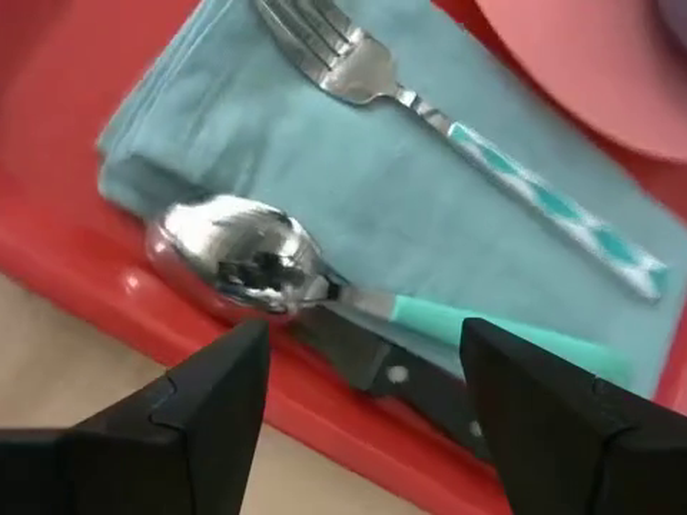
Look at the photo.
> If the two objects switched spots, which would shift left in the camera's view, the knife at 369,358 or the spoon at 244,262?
The knife
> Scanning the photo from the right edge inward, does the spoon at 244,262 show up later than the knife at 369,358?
Yes
